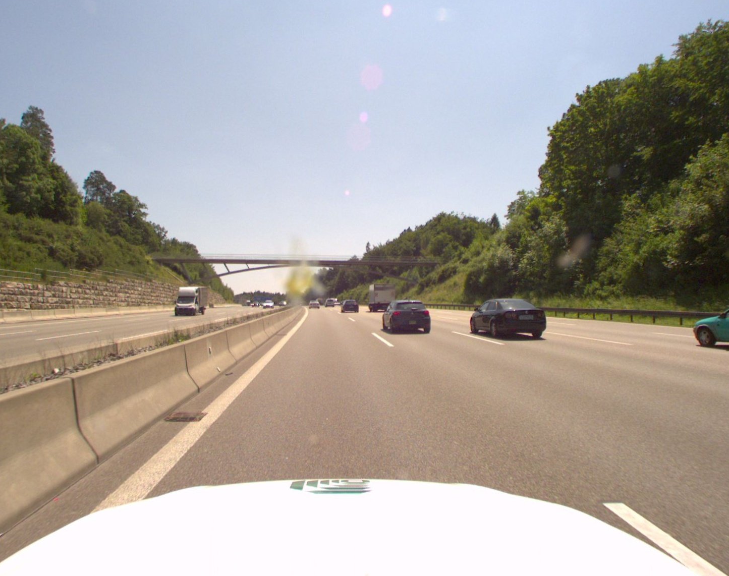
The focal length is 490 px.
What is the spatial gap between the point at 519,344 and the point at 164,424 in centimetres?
1212

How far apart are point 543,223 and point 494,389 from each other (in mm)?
49360

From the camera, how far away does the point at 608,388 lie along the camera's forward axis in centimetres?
819

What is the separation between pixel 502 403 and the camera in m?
7.05

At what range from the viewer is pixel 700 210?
32.8 meters

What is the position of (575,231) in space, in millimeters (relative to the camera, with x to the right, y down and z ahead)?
(20969, -5612, 51541)

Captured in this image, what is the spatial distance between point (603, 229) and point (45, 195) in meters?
73.4

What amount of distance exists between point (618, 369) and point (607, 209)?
44735 mm

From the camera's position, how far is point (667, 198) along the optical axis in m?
38.9

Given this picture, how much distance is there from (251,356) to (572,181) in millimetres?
54074

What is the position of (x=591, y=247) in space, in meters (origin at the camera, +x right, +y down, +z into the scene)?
(22.21, -3.87, 50.81)

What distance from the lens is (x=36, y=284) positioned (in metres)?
45.1

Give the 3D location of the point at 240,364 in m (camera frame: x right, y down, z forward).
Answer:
(-2.91, 1.77, 11.10)

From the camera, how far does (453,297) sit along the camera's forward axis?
76270mm

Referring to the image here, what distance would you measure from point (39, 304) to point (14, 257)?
733 centimetres

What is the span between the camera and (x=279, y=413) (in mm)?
6332

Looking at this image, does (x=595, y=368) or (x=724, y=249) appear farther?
(x=724, y=249)

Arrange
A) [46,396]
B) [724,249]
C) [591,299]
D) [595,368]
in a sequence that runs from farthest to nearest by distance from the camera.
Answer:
[591,299]
[724,249]
[595,368]
[46,396]

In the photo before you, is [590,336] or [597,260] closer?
[590,336]

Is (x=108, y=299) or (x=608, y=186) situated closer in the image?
(x=608, y=186)

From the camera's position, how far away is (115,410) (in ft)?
16.7

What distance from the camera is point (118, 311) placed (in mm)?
53933

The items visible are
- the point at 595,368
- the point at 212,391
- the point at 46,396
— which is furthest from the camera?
the point at 595,368
